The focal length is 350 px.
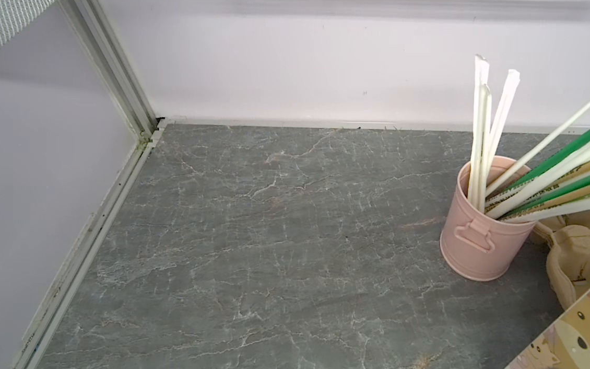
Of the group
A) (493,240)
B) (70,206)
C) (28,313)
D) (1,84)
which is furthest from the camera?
(70,206)

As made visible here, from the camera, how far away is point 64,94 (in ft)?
1.821

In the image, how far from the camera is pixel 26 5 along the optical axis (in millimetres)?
300

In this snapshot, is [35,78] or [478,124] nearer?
[478,124]

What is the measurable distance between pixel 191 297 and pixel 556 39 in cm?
61.7

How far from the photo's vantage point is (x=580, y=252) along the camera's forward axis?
35.6 centimetres

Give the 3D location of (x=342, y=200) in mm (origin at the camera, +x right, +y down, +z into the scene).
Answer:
(74, 23, 513)

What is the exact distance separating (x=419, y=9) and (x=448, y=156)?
212 mm

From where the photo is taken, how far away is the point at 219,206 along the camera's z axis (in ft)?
1.765

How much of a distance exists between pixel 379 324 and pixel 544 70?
0.459 m

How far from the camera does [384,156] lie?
1.832 feet

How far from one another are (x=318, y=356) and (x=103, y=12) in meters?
0.546

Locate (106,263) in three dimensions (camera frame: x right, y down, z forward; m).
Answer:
(-0.237, 0.096, 0.503)

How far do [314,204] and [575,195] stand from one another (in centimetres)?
32.4

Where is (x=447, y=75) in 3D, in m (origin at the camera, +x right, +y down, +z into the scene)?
(0.254, -0.167, 0.549)

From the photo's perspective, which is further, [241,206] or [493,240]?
[241,206]

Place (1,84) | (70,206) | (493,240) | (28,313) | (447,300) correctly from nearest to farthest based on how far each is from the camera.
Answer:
(493,240), (447,300), (1,84), (28,313), (70,206)

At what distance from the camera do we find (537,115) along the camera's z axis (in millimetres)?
565

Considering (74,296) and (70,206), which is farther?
(70,206)

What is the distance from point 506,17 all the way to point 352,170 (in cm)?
30.8

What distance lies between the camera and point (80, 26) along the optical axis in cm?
56.7

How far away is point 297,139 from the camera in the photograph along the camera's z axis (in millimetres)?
607

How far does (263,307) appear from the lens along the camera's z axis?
43.1cm
